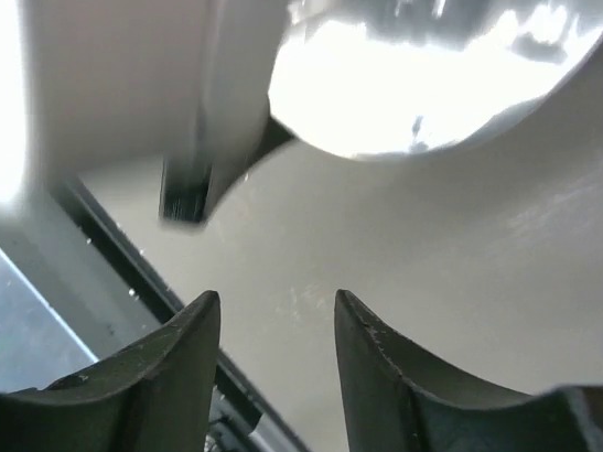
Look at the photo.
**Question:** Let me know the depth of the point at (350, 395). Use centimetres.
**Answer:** 11.2

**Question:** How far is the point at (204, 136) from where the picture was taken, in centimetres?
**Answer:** 8.5

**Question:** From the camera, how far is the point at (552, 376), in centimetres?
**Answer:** 21.2

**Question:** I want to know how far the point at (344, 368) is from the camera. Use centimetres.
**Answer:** 12.3

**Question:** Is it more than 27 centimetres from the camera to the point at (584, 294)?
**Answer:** No

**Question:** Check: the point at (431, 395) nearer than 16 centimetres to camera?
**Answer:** Yes

